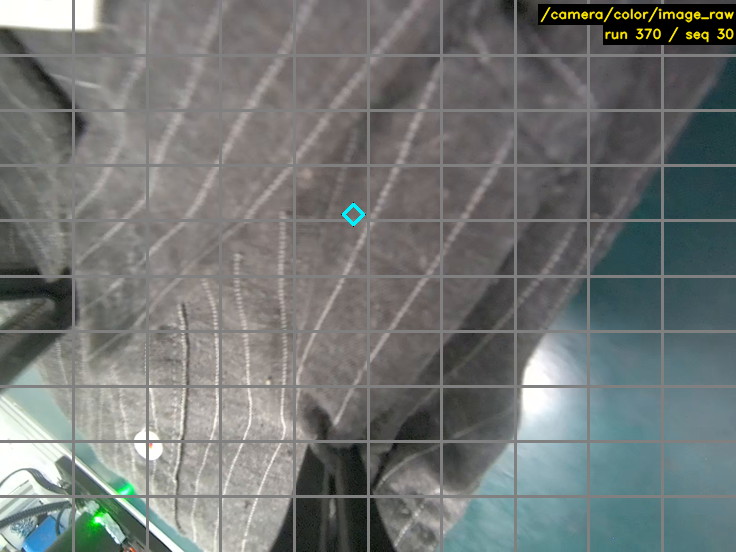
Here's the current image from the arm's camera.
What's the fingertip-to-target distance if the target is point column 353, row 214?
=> 67 millimeters
